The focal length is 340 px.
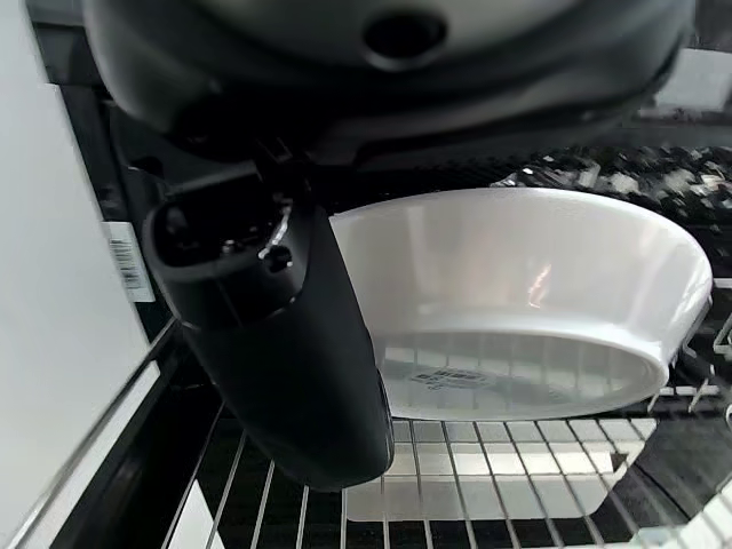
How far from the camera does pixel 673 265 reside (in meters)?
0.111

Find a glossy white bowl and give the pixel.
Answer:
[519, 296]

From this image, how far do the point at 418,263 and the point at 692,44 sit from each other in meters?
0.185

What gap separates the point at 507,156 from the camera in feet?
0.211

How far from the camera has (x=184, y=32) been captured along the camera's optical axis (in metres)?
0.041

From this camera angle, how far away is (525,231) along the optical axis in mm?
110

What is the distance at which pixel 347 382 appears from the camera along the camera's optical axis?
76 mm

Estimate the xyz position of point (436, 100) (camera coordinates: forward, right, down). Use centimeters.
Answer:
(4.9, 1.0, -2.6)

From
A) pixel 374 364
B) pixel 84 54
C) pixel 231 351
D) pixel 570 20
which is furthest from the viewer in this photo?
pixel 84 54

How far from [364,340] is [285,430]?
2.7 cm

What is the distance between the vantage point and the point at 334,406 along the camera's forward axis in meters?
0.076

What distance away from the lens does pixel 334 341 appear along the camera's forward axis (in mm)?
72

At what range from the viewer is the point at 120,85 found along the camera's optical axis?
48mm

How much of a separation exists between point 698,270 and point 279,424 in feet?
0.461

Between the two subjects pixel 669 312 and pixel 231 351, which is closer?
pixel 231 351

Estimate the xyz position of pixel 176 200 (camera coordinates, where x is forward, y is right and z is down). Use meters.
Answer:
(0.061, -0.034, -0.015)

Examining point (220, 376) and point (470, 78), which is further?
point (220, 376)
